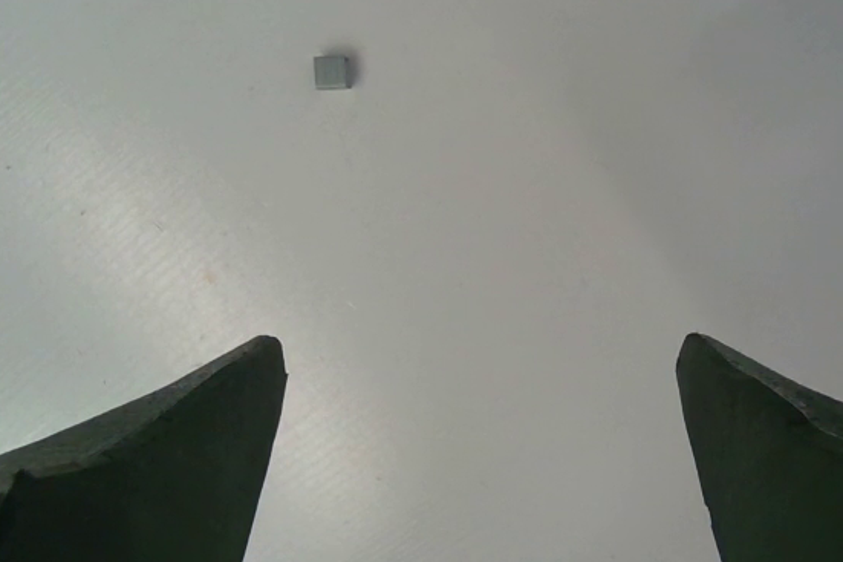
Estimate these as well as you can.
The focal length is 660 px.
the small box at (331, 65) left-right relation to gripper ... Left
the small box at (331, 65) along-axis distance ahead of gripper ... 15 cm
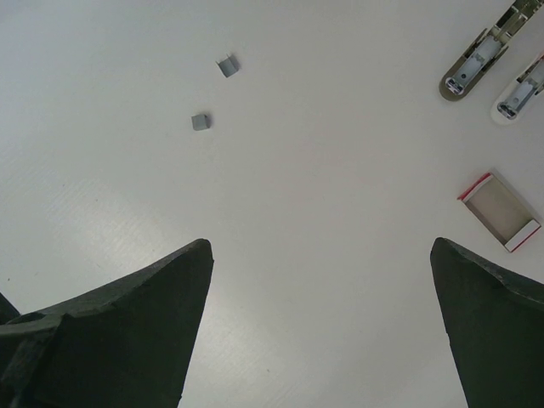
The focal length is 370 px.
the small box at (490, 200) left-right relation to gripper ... Right
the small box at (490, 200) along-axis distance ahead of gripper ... 13 cm
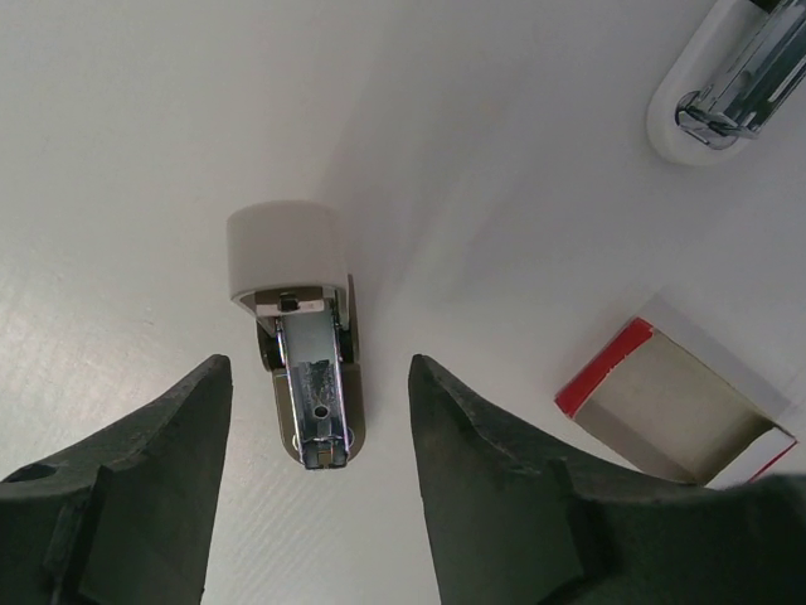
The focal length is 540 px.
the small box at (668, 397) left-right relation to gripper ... Right
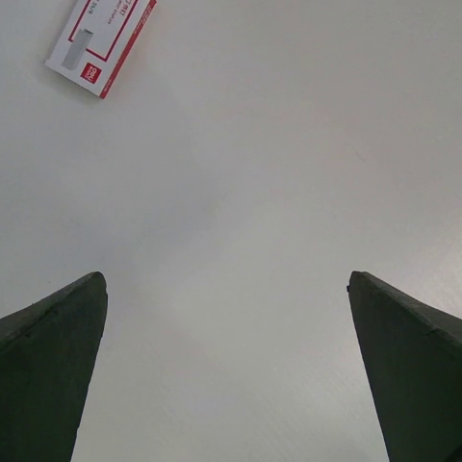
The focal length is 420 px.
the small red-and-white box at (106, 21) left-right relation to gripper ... Left
